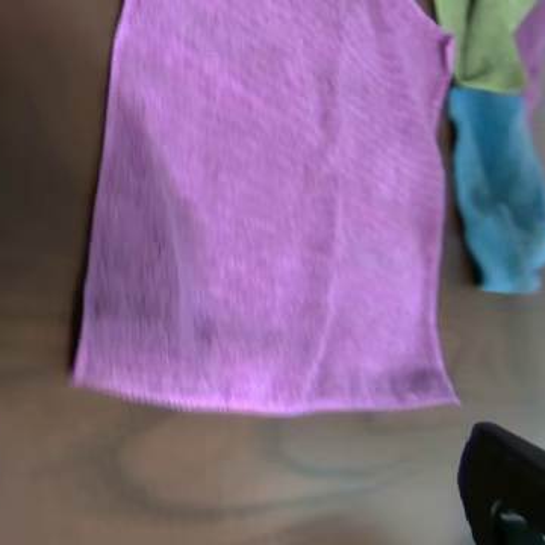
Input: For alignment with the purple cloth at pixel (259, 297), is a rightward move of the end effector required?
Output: Yes.
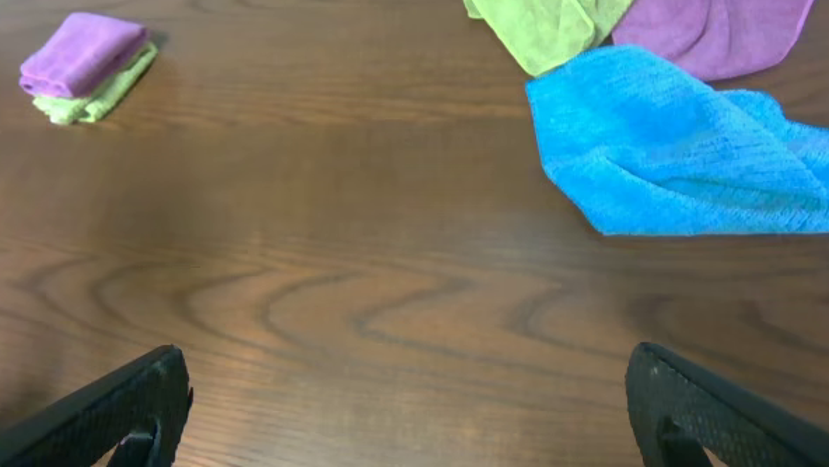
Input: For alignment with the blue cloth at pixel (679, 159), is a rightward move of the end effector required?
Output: Yes.
